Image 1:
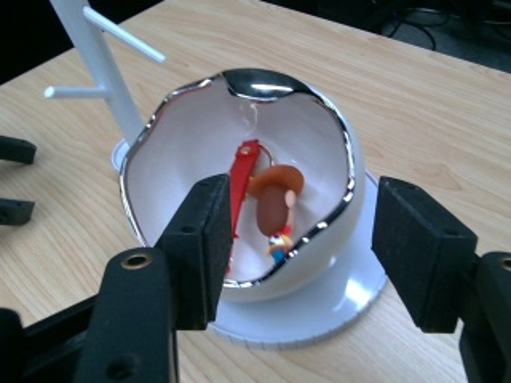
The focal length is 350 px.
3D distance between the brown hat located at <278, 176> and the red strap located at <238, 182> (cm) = 2.7
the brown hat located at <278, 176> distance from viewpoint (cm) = 22.4
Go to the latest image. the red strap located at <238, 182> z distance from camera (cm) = 23.1
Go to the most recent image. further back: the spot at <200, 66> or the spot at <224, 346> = spot at <200, 66>
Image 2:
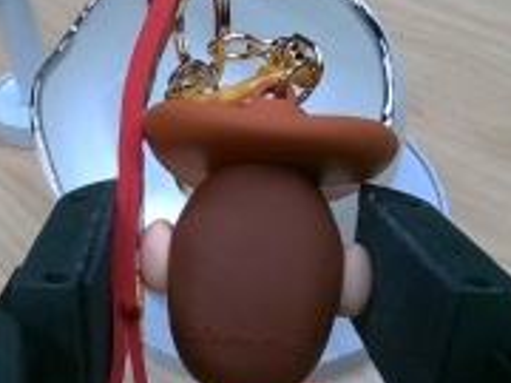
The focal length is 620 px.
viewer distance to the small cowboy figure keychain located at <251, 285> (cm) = 8.2
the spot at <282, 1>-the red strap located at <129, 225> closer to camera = red strap located at <129, 225>
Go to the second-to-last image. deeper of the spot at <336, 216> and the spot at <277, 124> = spot at <277, 124>
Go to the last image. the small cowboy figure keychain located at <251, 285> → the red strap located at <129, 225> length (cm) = 2.4
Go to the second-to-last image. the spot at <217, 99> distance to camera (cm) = 22.5
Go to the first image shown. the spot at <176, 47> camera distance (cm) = 45.5
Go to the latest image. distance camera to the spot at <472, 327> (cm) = 7.5
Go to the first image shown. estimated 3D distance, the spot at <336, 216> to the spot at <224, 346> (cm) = 11.8
